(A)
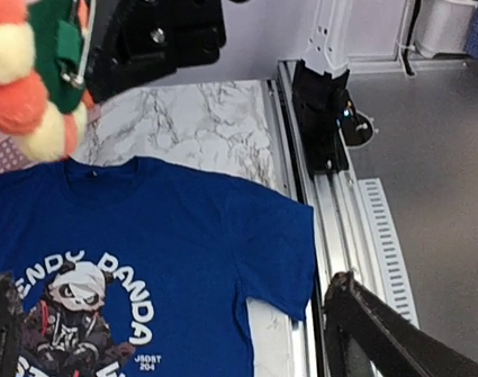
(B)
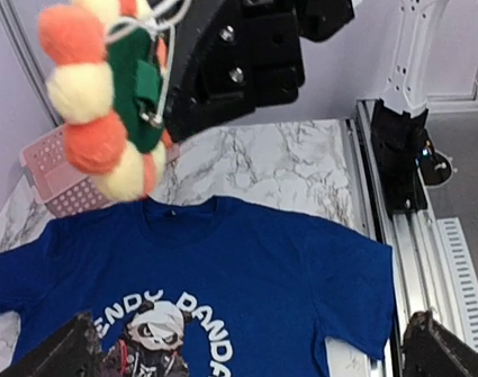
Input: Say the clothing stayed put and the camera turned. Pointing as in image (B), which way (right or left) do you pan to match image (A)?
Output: Right
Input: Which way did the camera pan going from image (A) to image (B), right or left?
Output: Left
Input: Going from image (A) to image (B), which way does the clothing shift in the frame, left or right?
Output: Right
